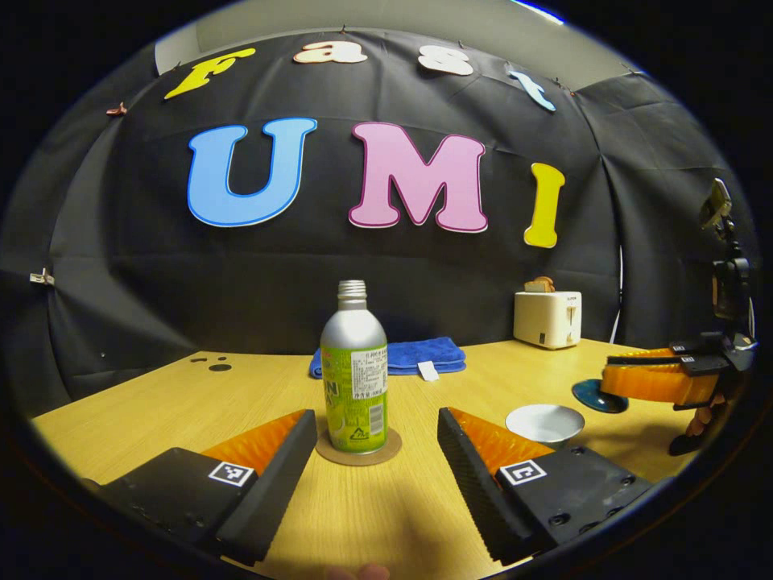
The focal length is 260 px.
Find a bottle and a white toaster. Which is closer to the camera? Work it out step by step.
Bottle: at (353, 341), depth ≈ 21.4 cm
White toaster: at (547, 311), depth ≈ 59.6 cm
Comparison: 21.4 < 59.6
Closer to the camera: bottle
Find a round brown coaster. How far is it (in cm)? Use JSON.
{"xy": [342, 457], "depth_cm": 21.1}
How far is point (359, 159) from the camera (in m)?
0.519
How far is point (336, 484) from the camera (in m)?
0.172
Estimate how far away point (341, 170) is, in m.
0.515
